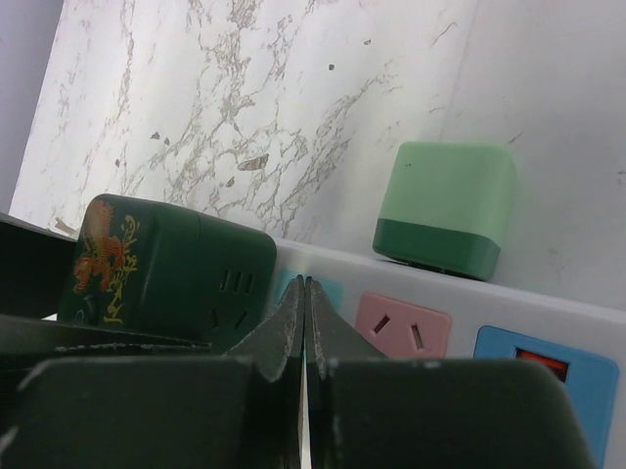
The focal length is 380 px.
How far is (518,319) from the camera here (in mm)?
109

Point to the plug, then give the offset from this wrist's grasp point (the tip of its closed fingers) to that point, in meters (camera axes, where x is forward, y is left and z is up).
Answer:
(166, 269), offset (-0.030, 0.043, 0.010)

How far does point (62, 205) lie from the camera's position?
1.355 ft

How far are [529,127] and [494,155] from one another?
3.1 cm

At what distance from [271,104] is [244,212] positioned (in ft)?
0.223

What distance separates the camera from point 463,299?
11.8 cm

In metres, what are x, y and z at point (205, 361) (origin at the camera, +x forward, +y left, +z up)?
(0.034, 0.009, -0.011)

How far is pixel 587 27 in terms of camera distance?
0.445 ft

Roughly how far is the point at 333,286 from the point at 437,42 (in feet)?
0.391

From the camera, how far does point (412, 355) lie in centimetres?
12.5

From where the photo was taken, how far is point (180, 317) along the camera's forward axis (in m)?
0.125

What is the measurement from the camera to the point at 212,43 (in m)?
0.281

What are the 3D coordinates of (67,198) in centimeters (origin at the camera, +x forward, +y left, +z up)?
(40.6, 26.1, 3.9)

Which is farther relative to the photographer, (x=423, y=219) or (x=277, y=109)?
(x=277, y=109)

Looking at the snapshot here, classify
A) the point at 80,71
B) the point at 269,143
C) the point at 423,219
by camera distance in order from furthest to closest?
the point at 80,71 → the point at 269,143 → the point at 423,219

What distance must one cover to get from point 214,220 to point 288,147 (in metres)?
0.095

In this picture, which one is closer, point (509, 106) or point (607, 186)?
point (607, 186)

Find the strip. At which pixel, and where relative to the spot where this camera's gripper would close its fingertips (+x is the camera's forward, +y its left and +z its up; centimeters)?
[587,322], offset (-4.9, -7.5, -0.2)

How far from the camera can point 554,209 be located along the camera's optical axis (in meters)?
0.133
